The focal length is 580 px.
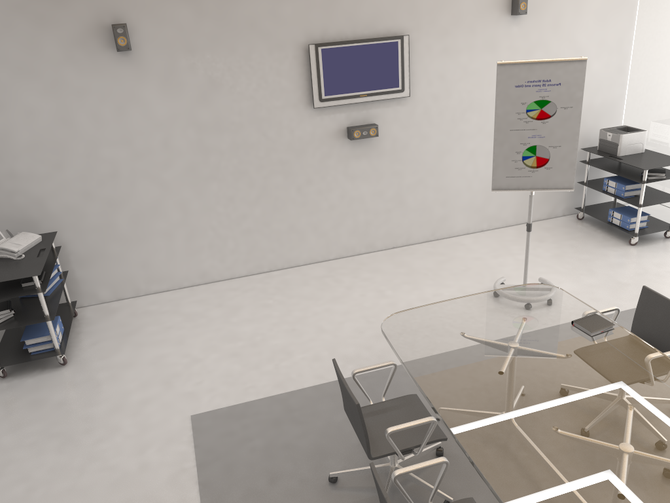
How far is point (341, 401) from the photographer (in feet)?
13.6

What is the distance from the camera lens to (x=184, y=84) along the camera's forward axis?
5264 millimetres

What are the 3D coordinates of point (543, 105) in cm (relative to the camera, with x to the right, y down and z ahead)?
(165, -116, 460)

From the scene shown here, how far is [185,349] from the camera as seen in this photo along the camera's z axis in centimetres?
492

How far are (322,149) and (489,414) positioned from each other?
3.64 m

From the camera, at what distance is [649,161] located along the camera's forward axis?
19.7 ft

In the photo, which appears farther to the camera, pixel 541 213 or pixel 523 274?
pixel 541 213

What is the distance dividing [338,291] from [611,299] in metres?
2.49

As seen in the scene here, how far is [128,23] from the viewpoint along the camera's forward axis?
495cm

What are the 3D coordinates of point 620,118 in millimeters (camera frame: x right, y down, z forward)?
(3343, -1551, 6792)

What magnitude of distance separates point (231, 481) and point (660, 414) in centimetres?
239

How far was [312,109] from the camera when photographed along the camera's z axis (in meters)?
5.69

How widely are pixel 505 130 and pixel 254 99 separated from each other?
233cm

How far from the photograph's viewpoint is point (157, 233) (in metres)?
5.70

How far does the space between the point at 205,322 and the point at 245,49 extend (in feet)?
8.28

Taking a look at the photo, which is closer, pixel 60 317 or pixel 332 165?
pixel 60 317

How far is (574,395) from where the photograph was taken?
294 cm

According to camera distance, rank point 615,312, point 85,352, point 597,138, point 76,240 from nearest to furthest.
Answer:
point 615,312 → point 85,352 → point 76,240 → point 597,138

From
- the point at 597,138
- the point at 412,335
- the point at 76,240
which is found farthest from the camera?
the point at 597,138

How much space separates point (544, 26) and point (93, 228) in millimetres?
5000

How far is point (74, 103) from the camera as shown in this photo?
5.06m

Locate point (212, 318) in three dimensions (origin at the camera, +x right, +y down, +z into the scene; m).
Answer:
(-1.13, 0.62, 5.37)
